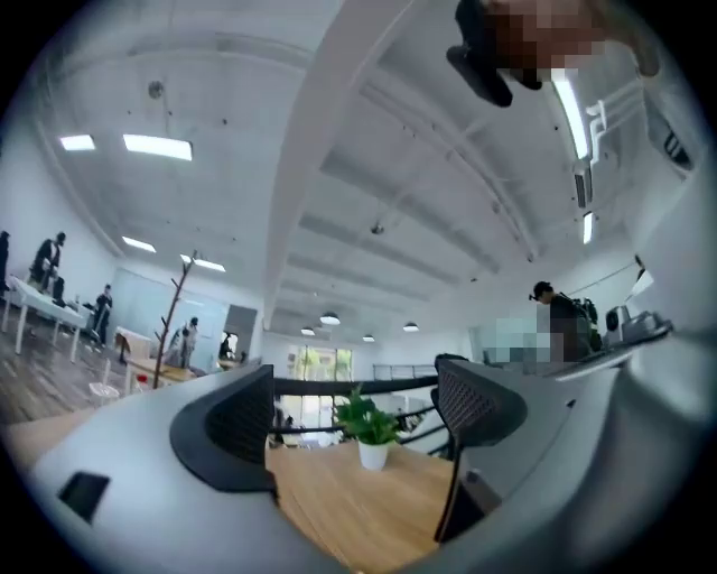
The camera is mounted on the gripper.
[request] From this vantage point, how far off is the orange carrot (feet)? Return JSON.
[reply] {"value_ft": null}
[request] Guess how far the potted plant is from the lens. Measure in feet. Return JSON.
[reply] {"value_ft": 1.4}
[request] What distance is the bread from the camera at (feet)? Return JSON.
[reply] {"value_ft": null}
